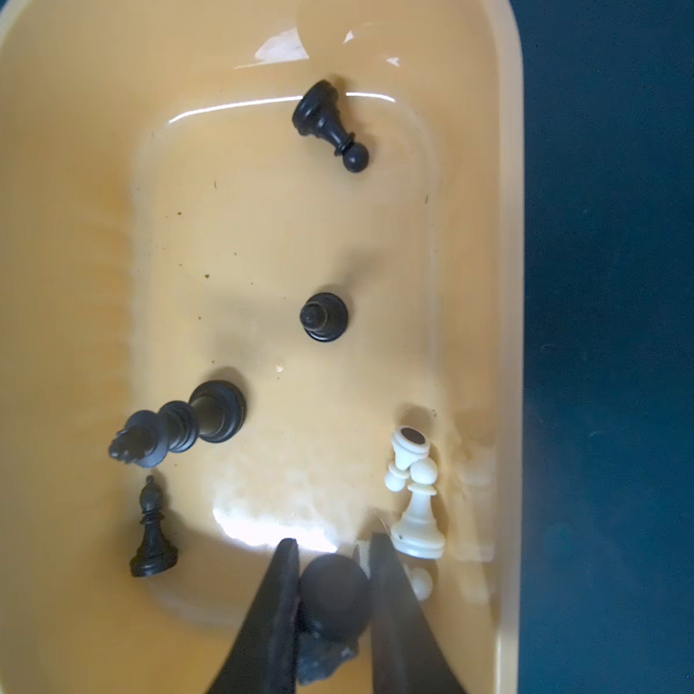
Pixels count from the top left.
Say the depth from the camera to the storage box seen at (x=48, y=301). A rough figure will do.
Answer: approx. 6 inches
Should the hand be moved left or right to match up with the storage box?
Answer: left
